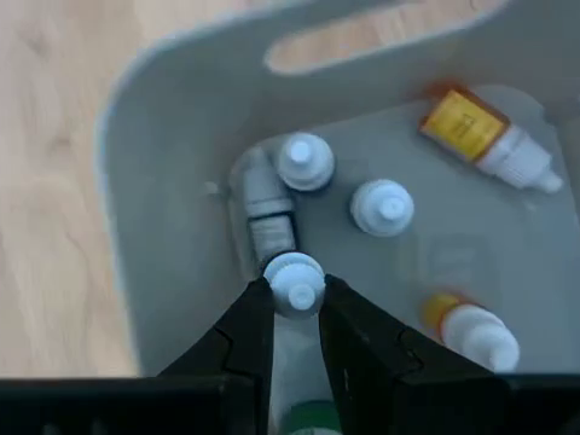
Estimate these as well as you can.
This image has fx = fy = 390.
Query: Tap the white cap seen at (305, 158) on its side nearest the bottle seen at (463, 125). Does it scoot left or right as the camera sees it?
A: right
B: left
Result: B
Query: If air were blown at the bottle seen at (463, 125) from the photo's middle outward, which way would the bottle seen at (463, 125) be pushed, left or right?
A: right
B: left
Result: A
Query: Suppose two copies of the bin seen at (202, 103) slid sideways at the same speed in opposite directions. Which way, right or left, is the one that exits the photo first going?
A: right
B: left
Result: B
